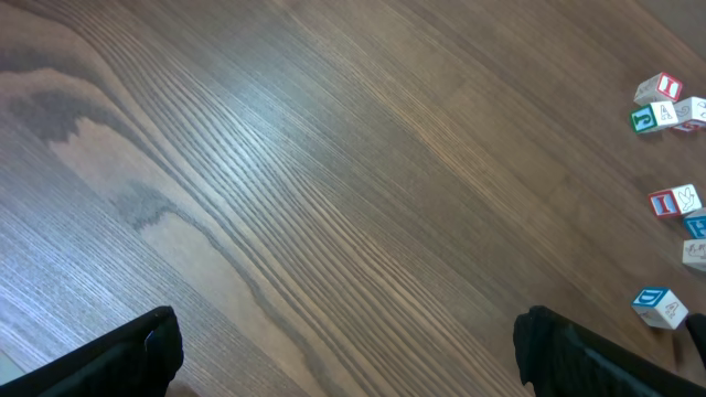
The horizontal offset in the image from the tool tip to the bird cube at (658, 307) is thirty-two centimetres right.
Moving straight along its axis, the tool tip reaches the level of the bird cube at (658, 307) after twenty-one centimetres.
